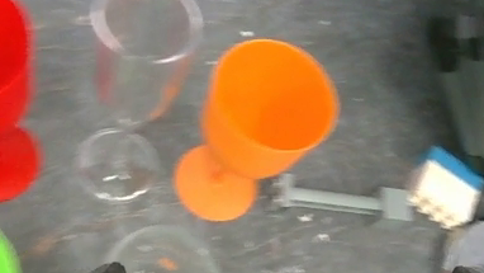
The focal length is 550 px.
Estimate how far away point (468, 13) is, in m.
0.428
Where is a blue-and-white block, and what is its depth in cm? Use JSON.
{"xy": [447, 184], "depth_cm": 56.2}
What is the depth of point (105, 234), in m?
0.452
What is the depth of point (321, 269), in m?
0.515
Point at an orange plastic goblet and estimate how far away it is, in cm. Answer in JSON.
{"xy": [267, 119], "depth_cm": 42.7}
